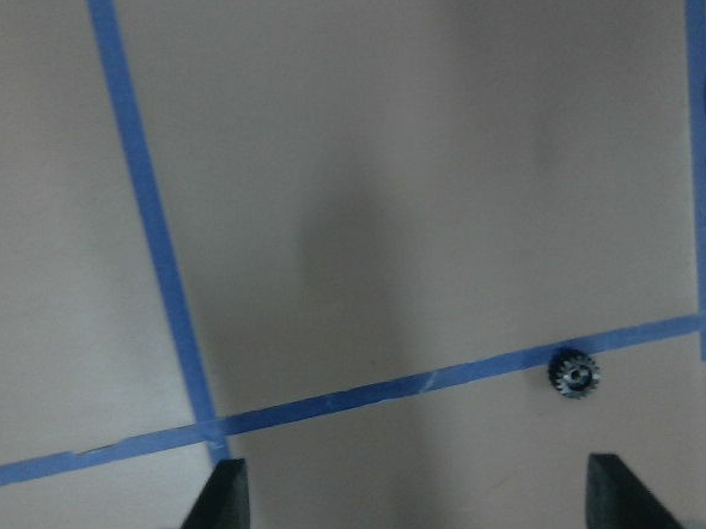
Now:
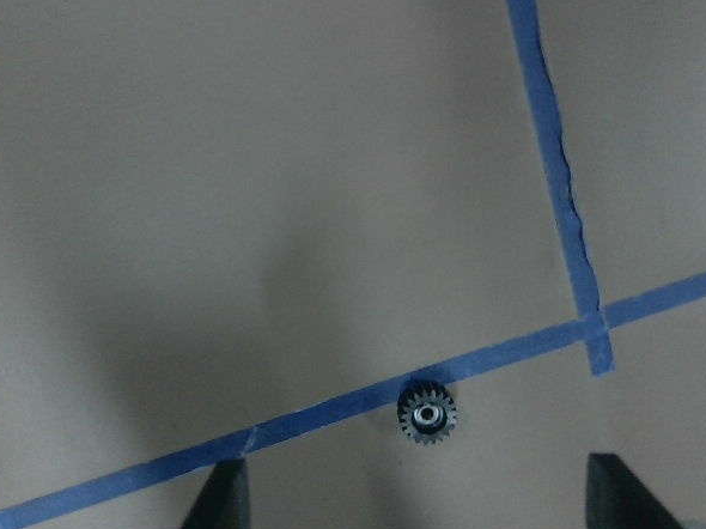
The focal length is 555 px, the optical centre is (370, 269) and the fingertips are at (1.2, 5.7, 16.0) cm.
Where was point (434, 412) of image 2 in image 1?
[581, 374]
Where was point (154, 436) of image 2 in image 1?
[355, 368]
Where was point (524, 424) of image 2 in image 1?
[644, 393]
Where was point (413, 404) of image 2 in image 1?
[568, 365]
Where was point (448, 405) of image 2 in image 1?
[594, 369]
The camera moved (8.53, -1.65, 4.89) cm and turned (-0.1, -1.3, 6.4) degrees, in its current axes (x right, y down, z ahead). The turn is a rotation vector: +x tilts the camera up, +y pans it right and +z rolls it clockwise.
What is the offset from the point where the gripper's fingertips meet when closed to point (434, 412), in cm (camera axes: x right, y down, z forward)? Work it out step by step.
In image 1: (581, 374)
Lens distortion: small
With the camera's turn undone = (581, 374) rotated by (0.1, 1.3, -6.4) degrees = (606, 349)
Disparity in x = 606 - 434 = 172 px
Pixels from centre = 606 - 370 = 236 px
Depth = (focal length * move right - pixels from centre * move ahead) / disparity = (555 * 8.53 - 236 * 4.89) / 172 = (4734.15 - 1154.04) / 172 = 3580.11 / 172 = 20.8 cm
Right of the camera = (x - centre x) * depth / focal length = (434 - 370) * 20.8 / 555 = 2.4 cm
Down from the camera = (y - centre y) * depth / focal length = (412 - 269) * 20.8 / 555 = 5.4 cm
From the fingertips = (right, down, depth) - fingertips = (2.4, 5.4, 20.8) - (1.2, 5.7, 16.0) = (1.2, -0.3, 4.8) cm
Between the fingers? no
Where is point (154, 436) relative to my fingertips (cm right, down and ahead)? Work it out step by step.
In image 1: (355, 368)
Lens distortion: small
With the camera's turn undone = (355, 368) rotated by (0.1, 1.3, -6.4) degrees = (379, 367)
Disparity in x = 379 - 154 = 225 px
Pixels from centre = 379 - 370 = 9 px
Depth = (focal length * move right - pixels from centre * move ahead) / disparity = (555 * 8.53 - 9 * 4.89) / 225 = (4734.15 - 44.01) / 225 = 4690.14 / 225 = 20.8 cm
Right of the camera = (x - centre x) * depth / focal length = (154 - 370) * 20.8 / 555 = -8.1 cm
Down from the camera = (y - centre y) * depth / focal length = (436 - 269) * 20.8 / 555 = 6.3 cm
From the fingertips = (right, down, depth) - fingertips = (-8.1, 6.3, 20.8) - (1.2, 5.7, 16.0) = (-9.3, 0.6, 4.8) cm
Between the fingers? no
